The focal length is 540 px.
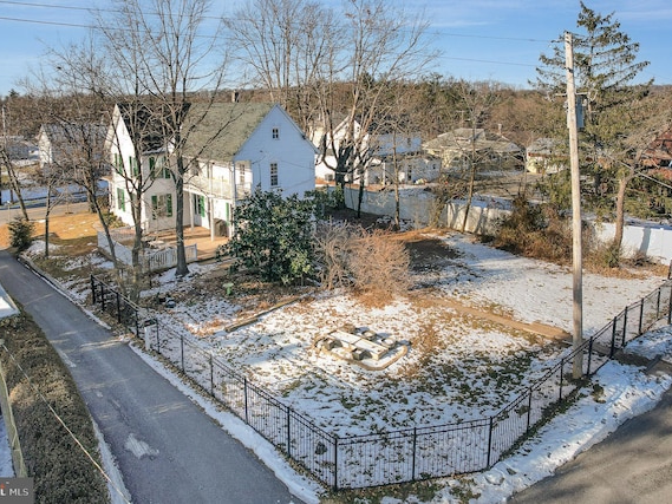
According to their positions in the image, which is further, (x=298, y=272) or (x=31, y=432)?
(x=298, y=272)

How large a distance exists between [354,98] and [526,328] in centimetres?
2180

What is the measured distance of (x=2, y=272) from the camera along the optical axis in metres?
27.2

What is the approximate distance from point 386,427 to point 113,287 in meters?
15.1

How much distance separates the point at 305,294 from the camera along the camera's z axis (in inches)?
850

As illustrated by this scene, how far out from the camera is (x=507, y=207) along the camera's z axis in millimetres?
37806

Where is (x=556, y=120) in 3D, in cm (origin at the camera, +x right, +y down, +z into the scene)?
(1141, -678, 2785)

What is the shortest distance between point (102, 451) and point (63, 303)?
12302 mm

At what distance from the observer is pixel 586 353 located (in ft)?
52.8

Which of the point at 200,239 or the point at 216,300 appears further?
the point at 200,239

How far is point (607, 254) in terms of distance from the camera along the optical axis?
24733 mm

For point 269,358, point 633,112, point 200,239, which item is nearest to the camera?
point 269,358

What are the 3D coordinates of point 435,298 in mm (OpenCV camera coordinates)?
(3930, 1826, 21300)

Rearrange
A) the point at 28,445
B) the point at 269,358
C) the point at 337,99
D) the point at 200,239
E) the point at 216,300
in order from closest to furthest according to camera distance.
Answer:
the point at 28,445
the point at 269,358
the point at 216,300
the point at 200,239
the point at 337,99

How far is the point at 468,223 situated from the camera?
32.9 meters

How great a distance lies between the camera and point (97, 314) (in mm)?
20545

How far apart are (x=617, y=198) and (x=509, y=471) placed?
756 inches

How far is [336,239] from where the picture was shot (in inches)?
870

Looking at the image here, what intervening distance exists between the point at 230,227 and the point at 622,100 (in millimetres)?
21258

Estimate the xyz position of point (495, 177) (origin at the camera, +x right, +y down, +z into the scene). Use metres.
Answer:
(15.56, -7.27, 52.54)

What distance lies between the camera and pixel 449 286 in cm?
2278

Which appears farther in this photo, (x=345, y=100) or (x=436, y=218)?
(x=345, y=100)

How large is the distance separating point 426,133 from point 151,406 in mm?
36228
